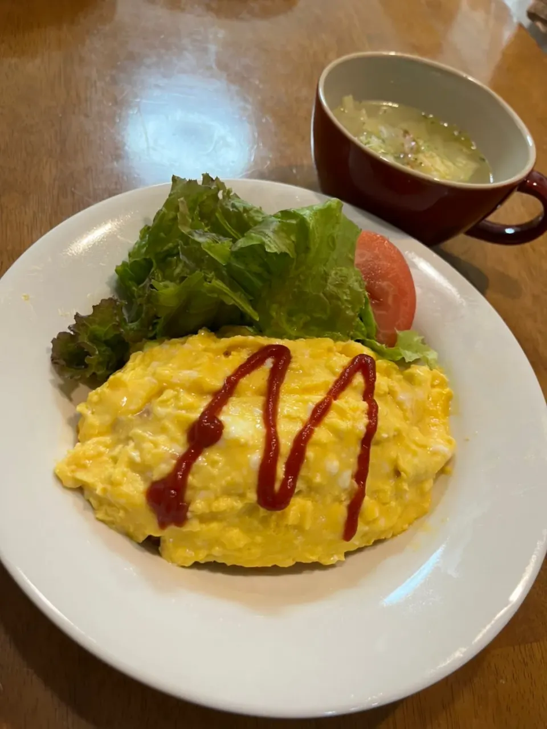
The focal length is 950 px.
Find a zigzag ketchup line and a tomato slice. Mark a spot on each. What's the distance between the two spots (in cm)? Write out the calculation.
Zigzag ketchup line: at (267, 471), depth ≈ 39.3 cm
Tomato slice: at (386, 284), depth ≈ 47.0 cm
Offset in the image plane ≈ 10.2 cm
Depth offset = 47.0 - 39.3 = 7.7 cm
Straight-line distance = √(offset in the image plane² + depth offset²) = √(10.2² + 7.7²) = 12.8 cm
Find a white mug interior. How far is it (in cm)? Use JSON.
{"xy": [437, 102], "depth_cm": 54.6}
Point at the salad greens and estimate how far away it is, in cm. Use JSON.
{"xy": [229, 282], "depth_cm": 42.6}
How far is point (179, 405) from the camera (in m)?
0.404
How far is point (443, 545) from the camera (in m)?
0.406
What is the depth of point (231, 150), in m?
0.587
